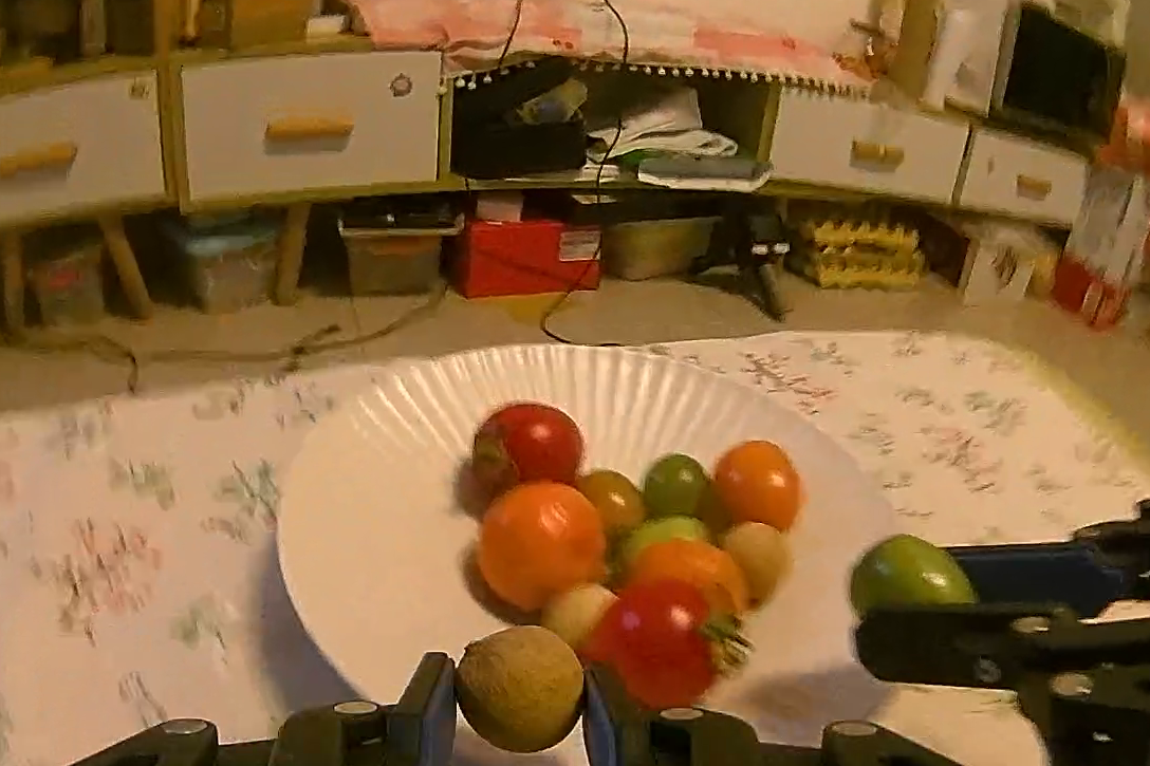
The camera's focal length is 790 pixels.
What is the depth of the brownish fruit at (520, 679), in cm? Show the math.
Real size ≈ 2.3 cm
Opposite edges: (515, 629), (528, 753)
Size in the image = √((528 − 515)² + (753 − 629)²) = 125 px
Distance = focal length × real size / size in the image = 790 × 2.3 / 125 = 14.5 cm
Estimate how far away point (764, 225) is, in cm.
122.6
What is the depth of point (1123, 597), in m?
0.14
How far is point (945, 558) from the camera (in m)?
0.17
